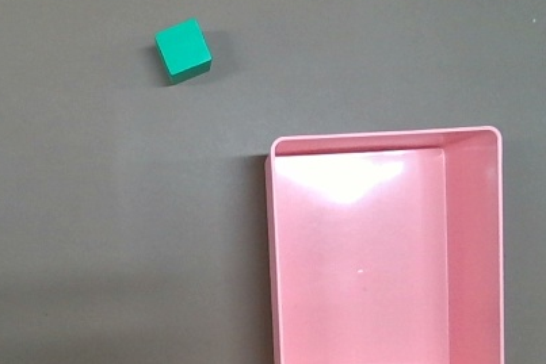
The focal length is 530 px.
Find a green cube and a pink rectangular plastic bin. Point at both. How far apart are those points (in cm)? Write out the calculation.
Green cube: at (182, 46), depth ≈ 57.2 cm
Pink rectangular plastic bin: at (386, 219), depth ≈ 63.8 cm
Offset in the image plane ≈ 31.0 cm
Depth offset = 63.8 - 57.2 = 6.6 cm
Total distance = √(offset in the image plane² + depth offset²) = √(31.0² + 6.6²) = 31.7 cm
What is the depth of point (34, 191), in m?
0.622
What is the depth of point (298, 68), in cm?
62.0
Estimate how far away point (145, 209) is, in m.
0.629
